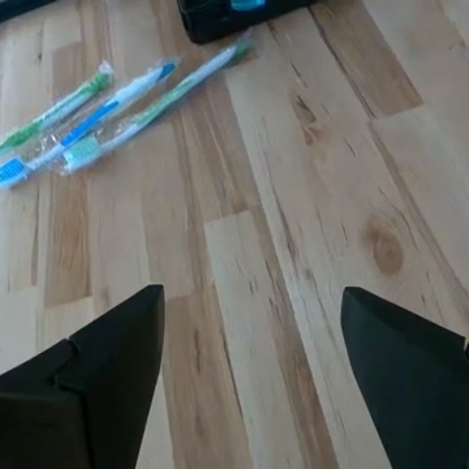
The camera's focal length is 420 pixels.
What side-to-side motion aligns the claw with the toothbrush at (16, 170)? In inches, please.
Probably 7.3 inches left.
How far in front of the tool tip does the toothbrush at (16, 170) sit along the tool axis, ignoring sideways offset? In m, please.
Still 0.256 metres.
